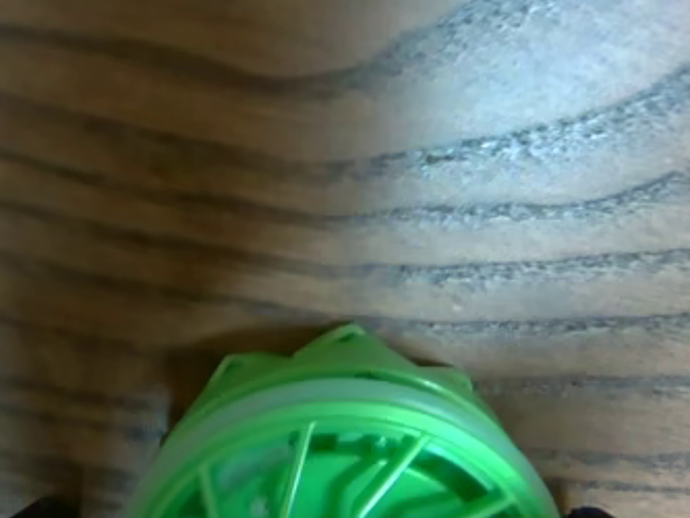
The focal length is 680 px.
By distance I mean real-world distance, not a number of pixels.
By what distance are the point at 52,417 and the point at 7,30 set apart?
0.052 meters

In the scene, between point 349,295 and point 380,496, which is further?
point 349,295

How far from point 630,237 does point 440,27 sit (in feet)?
0.123

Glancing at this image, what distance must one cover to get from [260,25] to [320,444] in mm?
50

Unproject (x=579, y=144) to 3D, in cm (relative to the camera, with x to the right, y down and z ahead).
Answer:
(3.0, -1.5, 8.8)

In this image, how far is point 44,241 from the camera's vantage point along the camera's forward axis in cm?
8.7

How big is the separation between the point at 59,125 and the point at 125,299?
0.078 ft

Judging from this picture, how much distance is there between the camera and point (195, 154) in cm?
8.6

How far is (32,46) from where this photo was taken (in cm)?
8.2

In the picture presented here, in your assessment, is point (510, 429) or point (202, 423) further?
point (510, 429)

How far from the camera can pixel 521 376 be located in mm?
95

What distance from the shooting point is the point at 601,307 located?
93mm

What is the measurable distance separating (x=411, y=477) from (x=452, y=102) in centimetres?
4.6

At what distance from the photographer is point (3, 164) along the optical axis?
0.085 meters

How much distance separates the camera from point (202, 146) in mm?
86

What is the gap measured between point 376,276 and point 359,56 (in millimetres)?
28

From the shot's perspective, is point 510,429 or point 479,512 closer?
point 479,512

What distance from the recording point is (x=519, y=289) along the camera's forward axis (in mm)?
92

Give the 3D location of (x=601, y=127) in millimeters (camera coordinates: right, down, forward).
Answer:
(33, -17, 88)

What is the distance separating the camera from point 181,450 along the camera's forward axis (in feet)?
0.231

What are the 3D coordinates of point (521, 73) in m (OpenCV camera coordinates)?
(0.022, -0.023, 0.085)
